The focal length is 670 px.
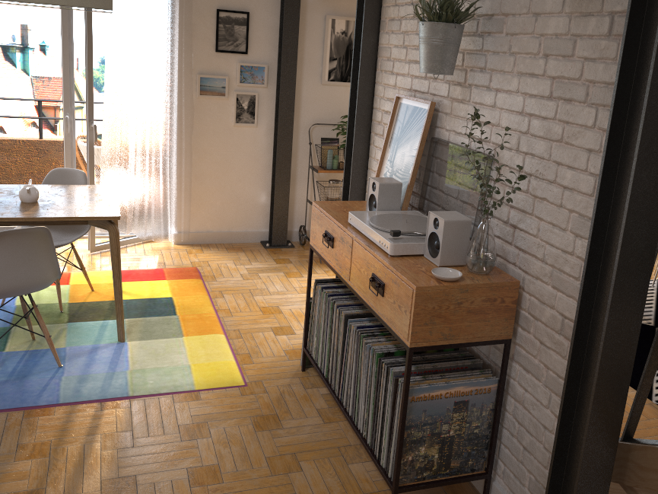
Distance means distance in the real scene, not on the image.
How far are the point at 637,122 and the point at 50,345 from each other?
2.98 m

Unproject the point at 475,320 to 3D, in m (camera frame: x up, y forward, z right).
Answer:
(-0.27, 2.47, 0.54)

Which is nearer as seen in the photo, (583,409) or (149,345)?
(583,409)

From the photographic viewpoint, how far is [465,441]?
8.71ft

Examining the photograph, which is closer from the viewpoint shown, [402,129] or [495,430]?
[495,430]

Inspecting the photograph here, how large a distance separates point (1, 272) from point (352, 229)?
5.48ft

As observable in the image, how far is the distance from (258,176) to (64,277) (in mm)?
1810

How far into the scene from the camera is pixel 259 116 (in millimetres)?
5696

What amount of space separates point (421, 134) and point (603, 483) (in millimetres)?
1681

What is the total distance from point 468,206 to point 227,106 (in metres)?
3.27

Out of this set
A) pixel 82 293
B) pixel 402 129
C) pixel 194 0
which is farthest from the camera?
pixel 194 0

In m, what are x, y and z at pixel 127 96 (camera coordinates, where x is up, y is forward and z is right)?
(1.16, 5.21, -1.56)

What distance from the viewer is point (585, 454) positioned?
2086mm

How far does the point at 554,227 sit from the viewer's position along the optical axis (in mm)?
2325

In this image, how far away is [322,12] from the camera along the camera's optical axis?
18.3 ft

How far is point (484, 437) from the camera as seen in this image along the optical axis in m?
2.68

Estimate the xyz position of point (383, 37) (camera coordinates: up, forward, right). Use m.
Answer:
(1.16, 3.69, 0.30)

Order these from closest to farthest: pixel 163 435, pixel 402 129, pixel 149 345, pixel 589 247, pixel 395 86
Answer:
pixel 589 247, pixel 163 435, pixel 402 129, pixel 395 86, pixel 149 345

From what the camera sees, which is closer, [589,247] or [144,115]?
[589,247]

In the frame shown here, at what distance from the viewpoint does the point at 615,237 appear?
1988 millimetres

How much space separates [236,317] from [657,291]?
11.4 feet

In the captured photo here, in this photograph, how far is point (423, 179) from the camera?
3.16 m

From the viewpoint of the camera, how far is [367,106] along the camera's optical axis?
3.87 metres
